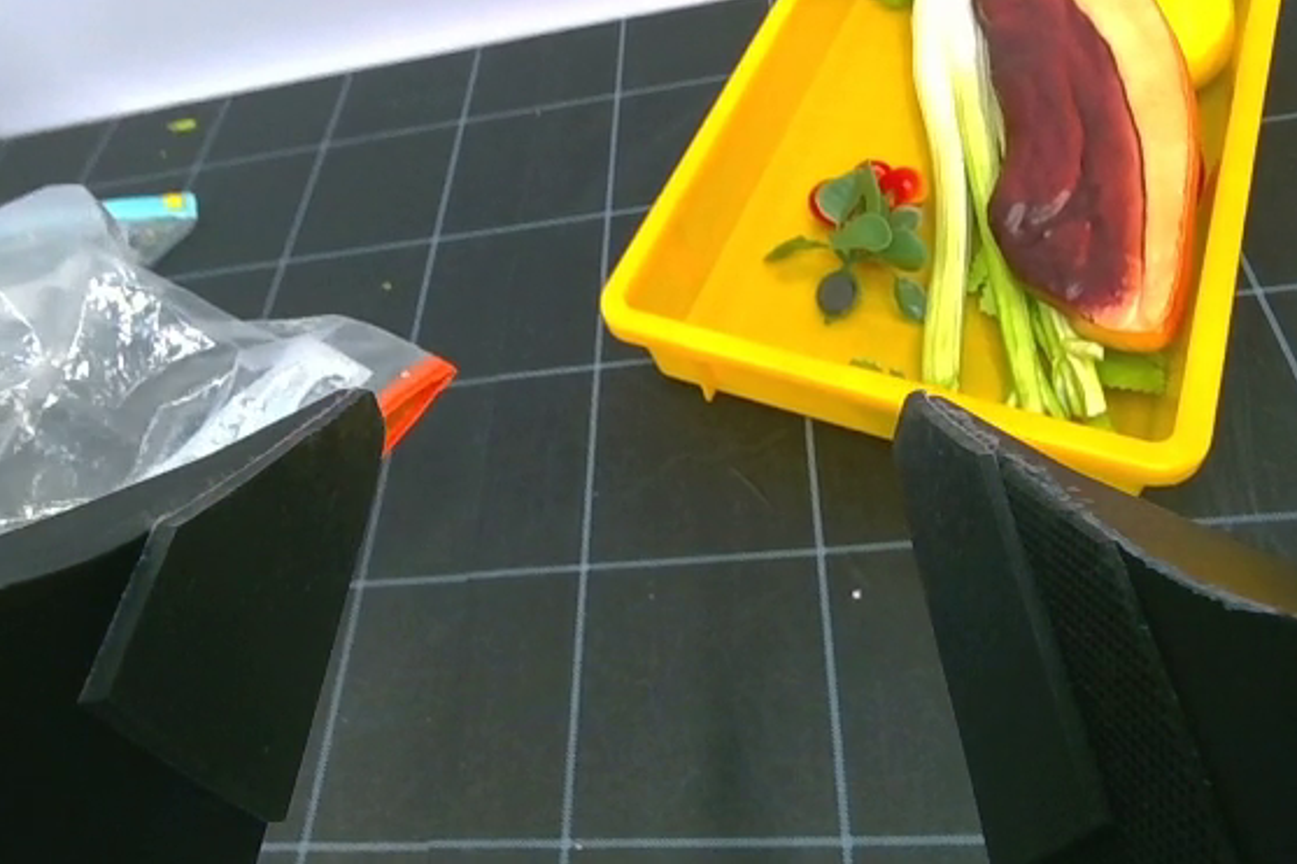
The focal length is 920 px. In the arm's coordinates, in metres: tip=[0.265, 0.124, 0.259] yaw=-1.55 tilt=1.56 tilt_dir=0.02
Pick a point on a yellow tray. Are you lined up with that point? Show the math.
Yellow tray: pixel (820, 98)
Where the gripper would land if it went straight down: (813, 774)
Gap right in the image ≈ 0.047 m
Gap up in the image ≈ 0.365 m
Image right, in the arm's axes = (cos(yaw), sin(yaw)) = (cos(-1.55), sin(-1.55)) = (0.021, -1.000)
Image up, in the arm's axes = (-sin(yaw), cos(yaw)) = (1.000, 0.021)
Move = gap right × image right + gap up × image up = 0.047 × (0.021, -1.000) + 0.365 × (1.000, 0.021) = (0.366, -0.039) m
Goal = tip + move = (0.265, 0.124) + (0.366, -0.039) = (0.631, 0.085) m
Length of the move = √(0.366² + (-0.039)²) = 0.368 m
Lined up (within 0.02 m)? 0.368 ≥ 0.02, so no
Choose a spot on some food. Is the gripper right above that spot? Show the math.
Food: pixel (1095, 196)
Where the gripper would land if it went straight down: (813, 774)
Gap right in the image ≈ 0.149 m
Gap up in the image ≈ 0.200 m
Image right, in the arm's axes = (cos(yaw), sin(yaw)) = (cos(-1.55), sin(-1.55)) = (0.021, -1.000)
Image up, in the arm's axes = (-sin(yaw), cos(yaw)) = (1.000, 0.021)
Move = gap right × image right + gap up × image up = 0.149 × (0.021, -1.000) + 0.200 × (1.000, 0.021) = (0.203, -0.145) m
Goal = tip + move = (0.265, 0.124) + (0.203, -0.145) = (0.468, -0.021) m
Length of the move = √(0.203² + (-0.145)²) = 0.249 m
Lined up (within 0.02 m)? 0.249 ≥ 0.02, so no
